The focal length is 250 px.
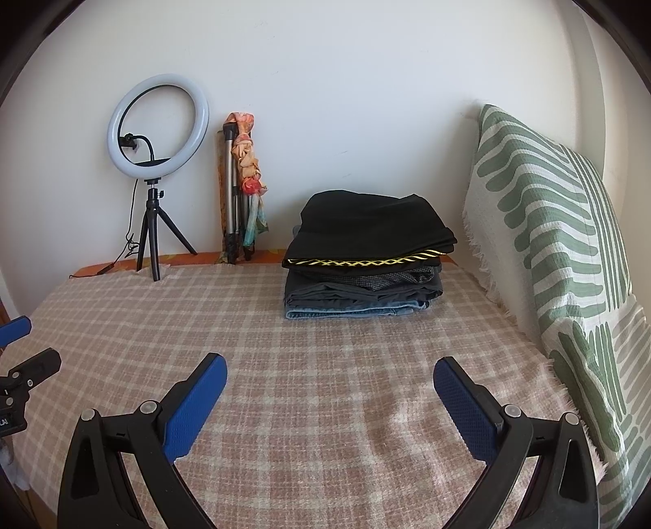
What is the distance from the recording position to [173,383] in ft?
0.820

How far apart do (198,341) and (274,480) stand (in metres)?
0.223

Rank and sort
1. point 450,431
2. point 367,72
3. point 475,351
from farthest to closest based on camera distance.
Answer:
1. point 367,72
2. point 475,351
3. point 450,431

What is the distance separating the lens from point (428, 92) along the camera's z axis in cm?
42.1

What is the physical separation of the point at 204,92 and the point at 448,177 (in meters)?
0.611

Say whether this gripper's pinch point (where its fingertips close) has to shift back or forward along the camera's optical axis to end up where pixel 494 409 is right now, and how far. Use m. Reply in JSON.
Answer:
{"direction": "back", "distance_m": 0.070}

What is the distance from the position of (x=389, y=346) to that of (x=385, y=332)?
2.9 cm

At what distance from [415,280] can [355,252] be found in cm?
9.8

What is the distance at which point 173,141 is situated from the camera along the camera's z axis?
1.396ft

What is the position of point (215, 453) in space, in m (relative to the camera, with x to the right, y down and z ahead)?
(-0.110, 0.168, 0.184)

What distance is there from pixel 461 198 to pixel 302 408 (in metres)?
0.604

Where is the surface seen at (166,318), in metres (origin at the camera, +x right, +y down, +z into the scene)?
(-0.271, 0.062, 0.352)

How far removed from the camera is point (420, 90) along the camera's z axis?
41.9 centimetres

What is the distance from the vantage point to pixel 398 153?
0.500 metres

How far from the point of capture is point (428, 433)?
20.8cm

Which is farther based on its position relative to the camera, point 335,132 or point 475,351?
point 335,132

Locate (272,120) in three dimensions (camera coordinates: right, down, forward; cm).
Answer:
(-11.8, -34.3, 44.4)

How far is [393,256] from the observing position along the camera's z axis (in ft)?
1.096

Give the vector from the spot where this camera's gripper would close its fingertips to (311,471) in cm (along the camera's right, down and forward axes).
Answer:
(-1.7, 13.6, 5.1)

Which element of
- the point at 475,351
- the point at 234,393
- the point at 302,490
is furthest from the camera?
the point at 475,351

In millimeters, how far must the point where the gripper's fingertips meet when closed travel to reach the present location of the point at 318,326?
233

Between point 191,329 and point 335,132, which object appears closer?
point 191,329

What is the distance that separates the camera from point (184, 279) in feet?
1.499

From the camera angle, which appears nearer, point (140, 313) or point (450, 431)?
point (450, 431)

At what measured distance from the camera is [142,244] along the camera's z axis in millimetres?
457

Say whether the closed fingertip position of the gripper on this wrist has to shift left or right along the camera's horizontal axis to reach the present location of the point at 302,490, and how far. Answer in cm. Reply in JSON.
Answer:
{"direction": "left", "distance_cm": 2.4}

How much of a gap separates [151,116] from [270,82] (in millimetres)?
294
